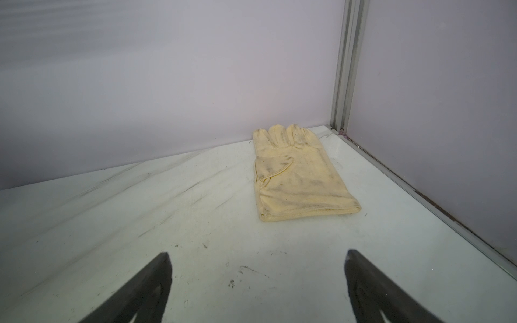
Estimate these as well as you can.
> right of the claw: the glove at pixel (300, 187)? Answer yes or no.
Yes
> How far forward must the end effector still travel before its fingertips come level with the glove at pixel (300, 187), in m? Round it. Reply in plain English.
In the gripper's forward direction, the gap from the tips to the glove at pixel (300, 187) measures 0.16 m.
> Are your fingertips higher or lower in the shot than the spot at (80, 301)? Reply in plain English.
The fingertips are higher in the shot.
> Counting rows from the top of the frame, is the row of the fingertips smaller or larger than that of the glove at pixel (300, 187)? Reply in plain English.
The row number is larger for the fingertips.
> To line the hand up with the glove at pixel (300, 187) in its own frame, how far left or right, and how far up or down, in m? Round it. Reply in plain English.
Aligning the claw with the glove at pixel (300, 187) in the gripper's frame takes 0.07 m right and 0.07 m down.
